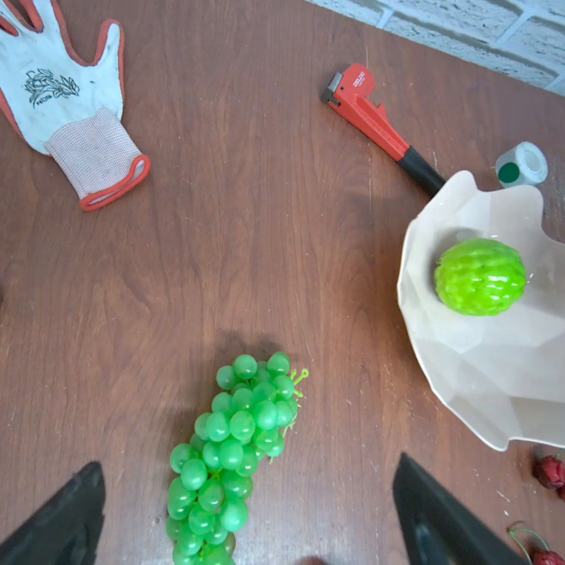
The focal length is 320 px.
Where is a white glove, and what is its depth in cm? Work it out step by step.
Pixel: (59, 97)
Edges: (7, 116), (121, 30)
Apparent size = √((121 − 7)² + (116 − 30)²) = 143 px
Real size ≈ 13.0 cm
Depth = focal length × real size ÷ apparent size = 320 × 13.0 ÷ 143 = 29.1 cm
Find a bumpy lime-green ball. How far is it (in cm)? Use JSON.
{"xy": [480, 273], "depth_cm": 29.9}
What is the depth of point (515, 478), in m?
0.342
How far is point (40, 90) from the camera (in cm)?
27.4
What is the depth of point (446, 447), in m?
0.327
